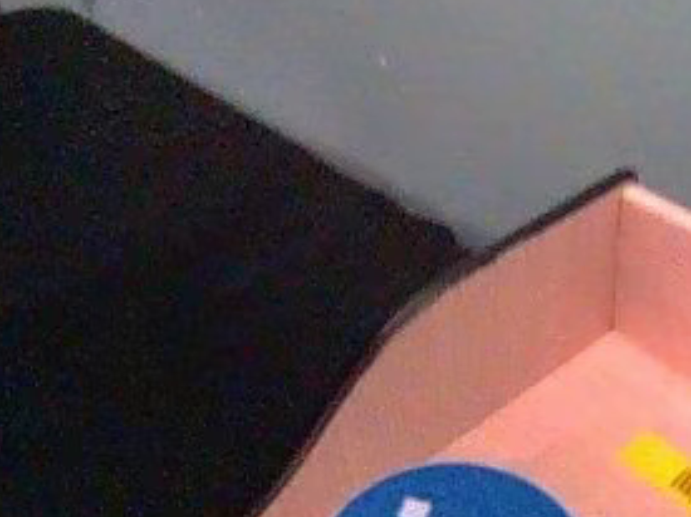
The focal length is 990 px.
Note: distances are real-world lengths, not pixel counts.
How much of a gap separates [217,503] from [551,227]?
0.187 meters

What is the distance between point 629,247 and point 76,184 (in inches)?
14.69

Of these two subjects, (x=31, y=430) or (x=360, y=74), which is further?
(x=360, y=74)

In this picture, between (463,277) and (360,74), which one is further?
(360,74)

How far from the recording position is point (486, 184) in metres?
0.457

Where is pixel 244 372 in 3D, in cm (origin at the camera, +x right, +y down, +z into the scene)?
(-4.3, 5.0, 43.1)

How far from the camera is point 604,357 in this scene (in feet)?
0.965

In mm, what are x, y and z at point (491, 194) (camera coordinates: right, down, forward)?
(68, -30, 460)

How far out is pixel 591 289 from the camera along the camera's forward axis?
0.284 metres

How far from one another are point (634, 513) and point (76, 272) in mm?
333

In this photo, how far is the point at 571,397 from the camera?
0.283m

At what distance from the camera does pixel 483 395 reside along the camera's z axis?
0.276 m

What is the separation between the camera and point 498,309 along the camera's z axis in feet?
0.857

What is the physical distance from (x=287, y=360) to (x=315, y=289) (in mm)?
48

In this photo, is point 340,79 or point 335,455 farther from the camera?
point 340,79

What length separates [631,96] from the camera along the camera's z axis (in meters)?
0.359

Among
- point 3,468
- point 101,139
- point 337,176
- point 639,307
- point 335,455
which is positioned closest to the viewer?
point 335,455

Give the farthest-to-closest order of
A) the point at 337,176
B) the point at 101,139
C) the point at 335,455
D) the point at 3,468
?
the point at 101,139 → the point at 337,176 → the point at 3,468 → the point at 335,455

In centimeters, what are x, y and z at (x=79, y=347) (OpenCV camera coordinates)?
(-12.1, 4.1, 45.7)

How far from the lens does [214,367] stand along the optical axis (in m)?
0.436

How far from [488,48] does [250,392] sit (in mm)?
176

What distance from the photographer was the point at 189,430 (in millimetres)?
408

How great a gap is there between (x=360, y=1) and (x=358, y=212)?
10.7 centimetres
